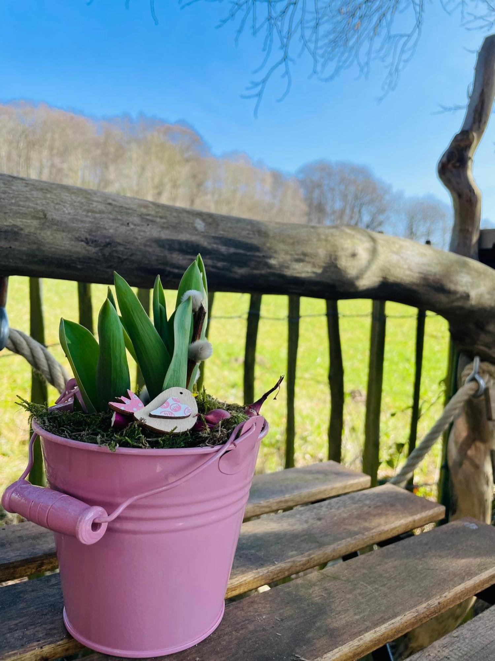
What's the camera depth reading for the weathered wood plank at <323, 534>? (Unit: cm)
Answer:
57.2
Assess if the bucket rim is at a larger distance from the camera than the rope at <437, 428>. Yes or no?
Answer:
No.
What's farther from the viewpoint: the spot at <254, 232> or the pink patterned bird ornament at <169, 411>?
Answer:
spot at <254, 232>
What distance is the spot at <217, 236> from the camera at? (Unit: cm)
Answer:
63.7
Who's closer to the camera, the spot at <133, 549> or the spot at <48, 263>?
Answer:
spot at <133, 549>
